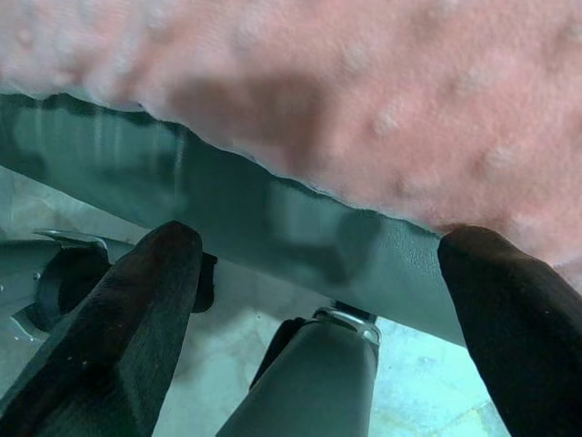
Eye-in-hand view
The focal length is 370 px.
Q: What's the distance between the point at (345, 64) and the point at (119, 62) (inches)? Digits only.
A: 3.1
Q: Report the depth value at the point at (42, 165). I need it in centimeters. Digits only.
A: 23.3
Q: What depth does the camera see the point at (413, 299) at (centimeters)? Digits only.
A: 18.2
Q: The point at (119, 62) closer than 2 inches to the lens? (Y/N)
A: N.
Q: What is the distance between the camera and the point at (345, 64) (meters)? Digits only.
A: 0.084
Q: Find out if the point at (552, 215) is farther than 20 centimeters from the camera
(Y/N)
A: N.
